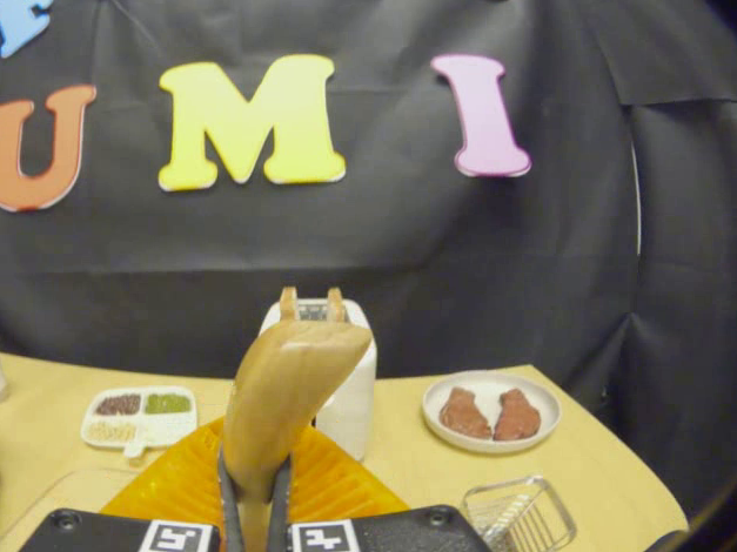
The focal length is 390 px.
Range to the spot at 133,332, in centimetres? 60.5
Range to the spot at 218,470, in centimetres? 9.2
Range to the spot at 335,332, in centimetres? 10.1
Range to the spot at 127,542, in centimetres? 4.6
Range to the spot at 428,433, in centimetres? 46.8
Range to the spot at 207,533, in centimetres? 5.7
